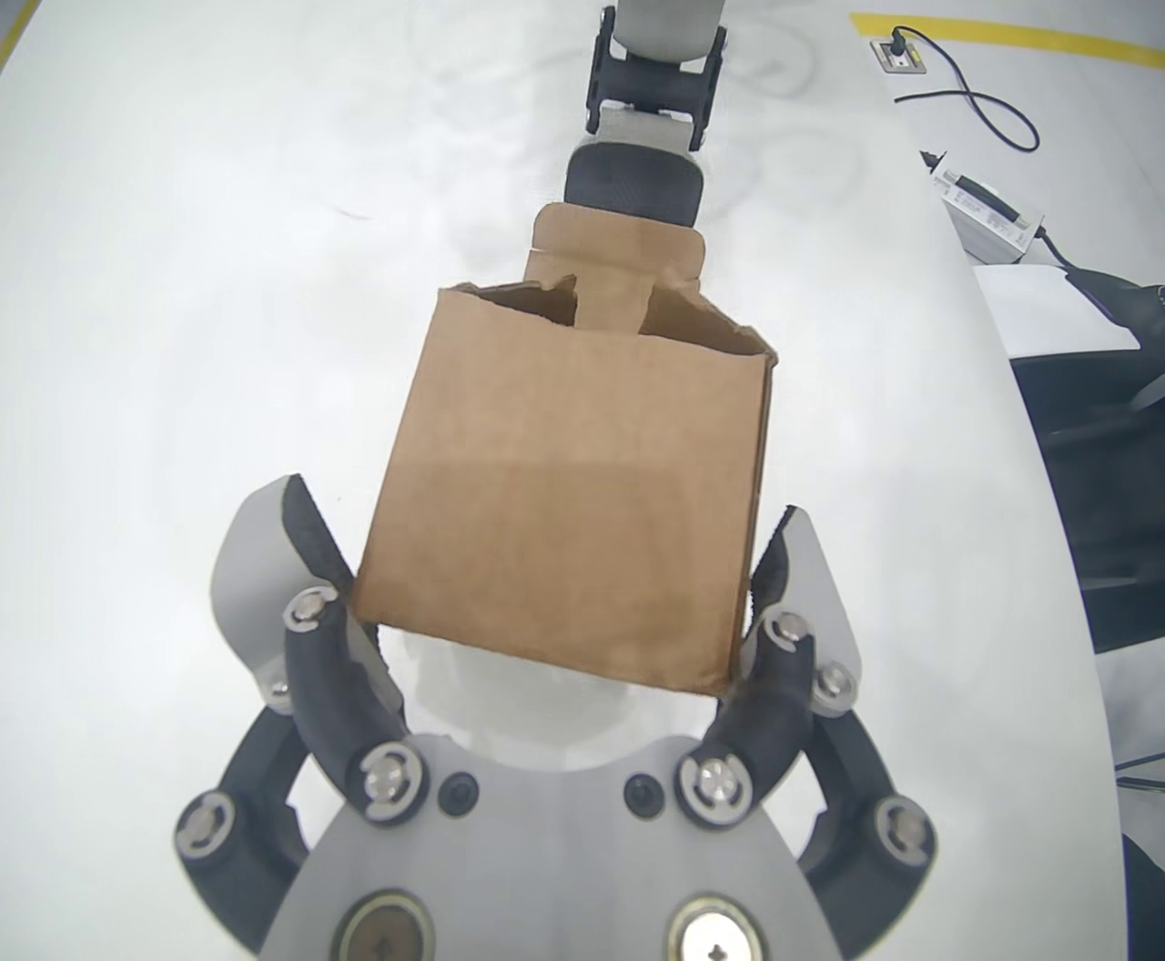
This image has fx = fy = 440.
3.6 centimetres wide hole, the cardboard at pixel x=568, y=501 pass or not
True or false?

False

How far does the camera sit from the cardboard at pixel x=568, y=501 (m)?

0.097

